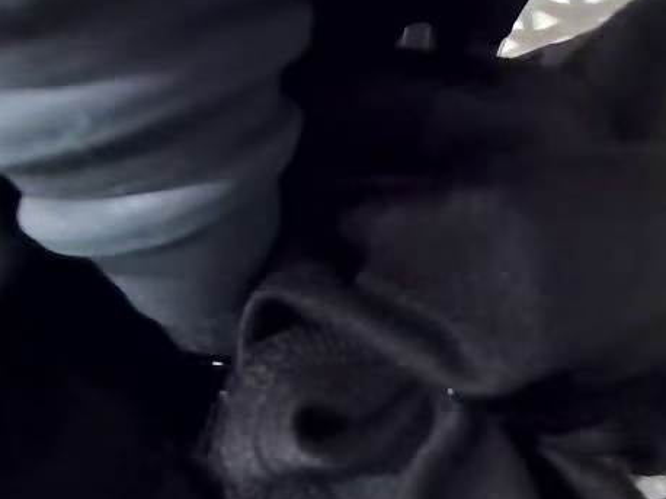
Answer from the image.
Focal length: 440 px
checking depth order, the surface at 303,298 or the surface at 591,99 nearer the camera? surface at 303,298
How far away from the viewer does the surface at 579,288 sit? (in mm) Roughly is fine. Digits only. 68
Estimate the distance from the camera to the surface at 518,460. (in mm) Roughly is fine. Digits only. 67
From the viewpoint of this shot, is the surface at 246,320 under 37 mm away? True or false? False
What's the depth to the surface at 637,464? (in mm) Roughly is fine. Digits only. 73
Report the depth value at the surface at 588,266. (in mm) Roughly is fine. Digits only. 69
